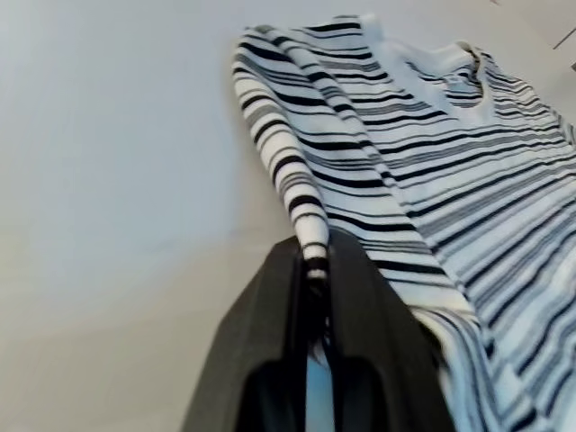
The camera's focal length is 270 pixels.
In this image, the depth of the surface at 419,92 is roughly 204 mm.
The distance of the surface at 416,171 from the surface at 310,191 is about 97 mm.
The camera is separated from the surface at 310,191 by 98 mm.
